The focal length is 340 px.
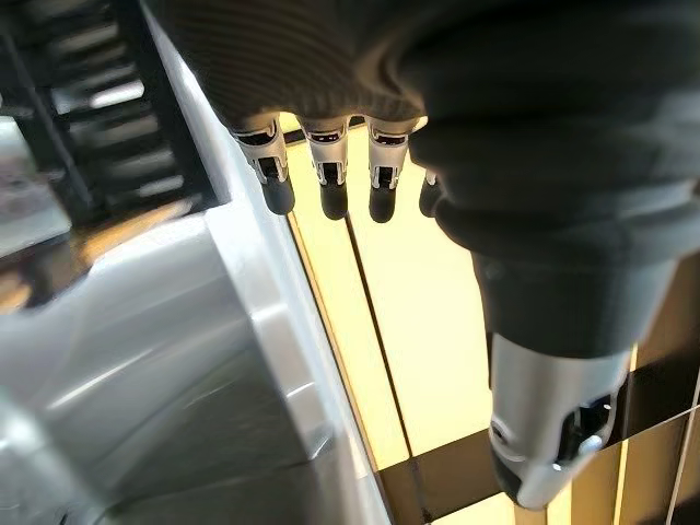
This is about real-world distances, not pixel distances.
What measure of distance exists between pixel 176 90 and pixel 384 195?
11.3cm

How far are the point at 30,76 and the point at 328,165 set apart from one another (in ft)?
0.455

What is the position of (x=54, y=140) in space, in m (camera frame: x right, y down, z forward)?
(-0.145, -0.068, 0.164)

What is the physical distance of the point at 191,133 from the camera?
176 mm

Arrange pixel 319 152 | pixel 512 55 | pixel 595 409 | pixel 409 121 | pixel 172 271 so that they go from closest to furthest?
pixel 512 55, pixel 595 409, pixel 409 121, pixel 319 152, pixel 172 271

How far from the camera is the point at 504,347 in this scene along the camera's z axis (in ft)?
0.222

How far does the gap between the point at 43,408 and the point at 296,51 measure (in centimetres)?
34.9

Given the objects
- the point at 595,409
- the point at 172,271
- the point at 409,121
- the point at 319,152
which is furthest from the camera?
the point at 172,271

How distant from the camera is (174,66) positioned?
16.4 cm

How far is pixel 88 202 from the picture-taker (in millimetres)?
176

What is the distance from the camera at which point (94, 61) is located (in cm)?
15.5

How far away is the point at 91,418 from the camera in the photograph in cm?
28.9

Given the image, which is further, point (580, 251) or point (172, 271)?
point (172, 271)

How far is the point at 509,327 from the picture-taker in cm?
6.5

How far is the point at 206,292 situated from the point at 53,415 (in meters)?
0.166

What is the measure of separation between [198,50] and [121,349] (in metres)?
0.271

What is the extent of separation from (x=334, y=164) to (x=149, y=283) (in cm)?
17.9

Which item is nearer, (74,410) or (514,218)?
(514,218)

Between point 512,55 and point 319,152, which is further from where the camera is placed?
point 319,152

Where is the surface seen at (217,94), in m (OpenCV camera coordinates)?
(-0.034, -0.045, 0.083)

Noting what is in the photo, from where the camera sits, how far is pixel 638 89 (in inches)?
1.58

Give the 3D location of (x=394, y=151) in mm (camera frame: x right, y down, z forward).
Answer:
(16, -57, 150)

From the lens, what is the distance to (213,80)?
3.09 inches
